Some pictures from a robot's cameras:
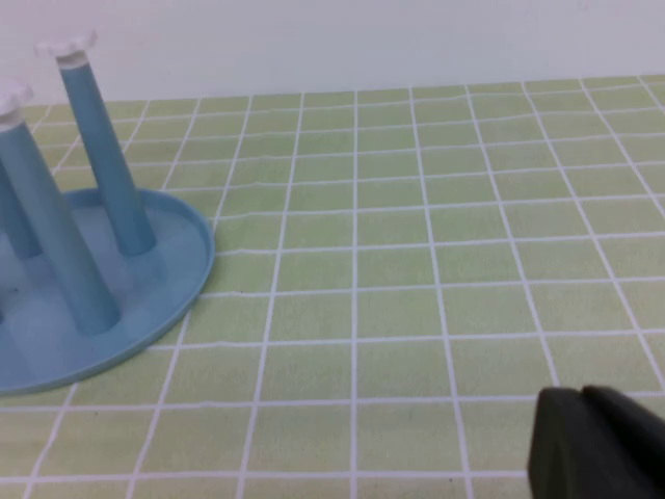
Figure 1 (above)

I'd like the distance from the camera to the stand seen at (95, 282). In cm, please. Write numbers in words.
Thirty-four centimetres.

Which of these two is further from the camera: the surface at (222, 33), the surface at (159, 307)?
The surface at (222, 33).

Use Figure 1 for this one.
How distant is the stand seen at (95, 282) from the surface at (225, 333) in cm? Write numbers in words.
Seven centimetres.

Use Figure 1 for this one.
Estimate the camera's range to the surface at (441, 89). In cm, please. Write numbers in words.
Fifty-six centimetres.

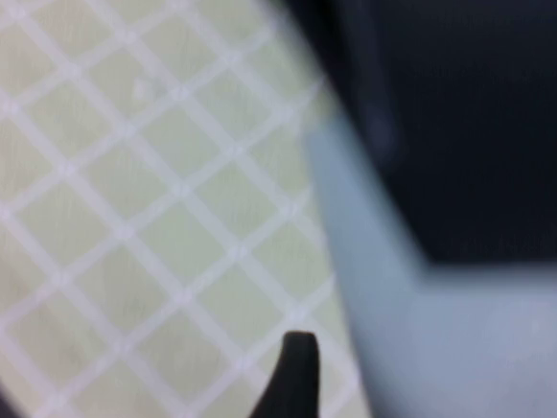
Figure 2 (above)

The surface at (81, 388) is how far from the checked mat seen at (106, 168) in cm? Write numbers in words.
Twelve centimetres.

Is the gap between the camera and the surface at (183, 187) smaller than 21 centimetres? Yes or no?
No.

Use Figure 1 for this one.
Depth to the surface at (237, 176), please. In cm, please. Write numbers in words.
Forty-seven centimetres.

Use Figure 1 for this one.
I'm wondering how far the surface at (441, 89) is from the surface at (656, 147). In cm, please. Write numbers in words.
Eighteen centimetres.

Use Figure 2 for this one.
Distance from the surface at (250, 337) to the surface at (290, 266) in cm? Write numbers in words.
Five centimetres.

